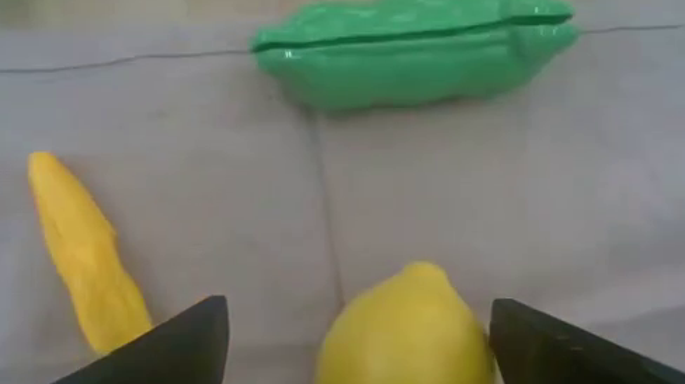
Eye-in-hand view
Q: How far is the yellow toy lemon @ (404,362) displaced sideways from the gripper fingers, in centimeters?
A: 0.7 centimetres to the right.
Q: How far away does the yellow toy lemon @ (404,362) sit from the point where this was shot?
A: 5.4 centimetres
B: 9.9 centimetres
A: B
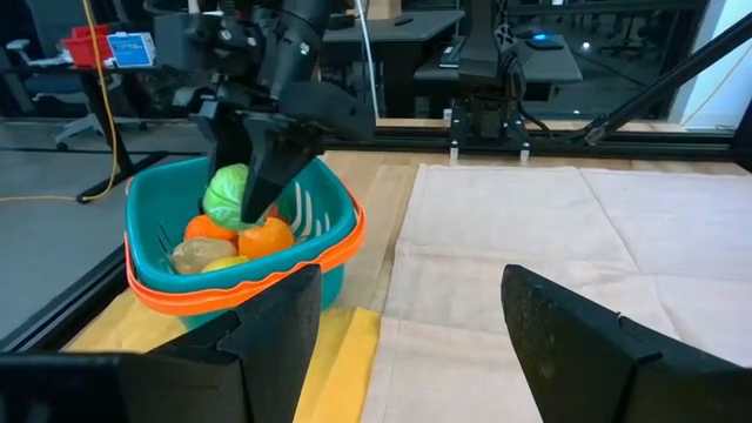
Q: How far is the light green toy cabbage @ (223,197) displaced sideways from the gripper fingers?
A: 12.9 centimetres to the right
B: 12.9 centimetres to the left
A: B
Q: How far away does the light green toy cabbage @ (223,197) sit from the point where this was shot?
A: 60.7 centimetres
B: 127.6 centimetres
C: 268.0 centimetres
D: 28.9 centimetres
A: D
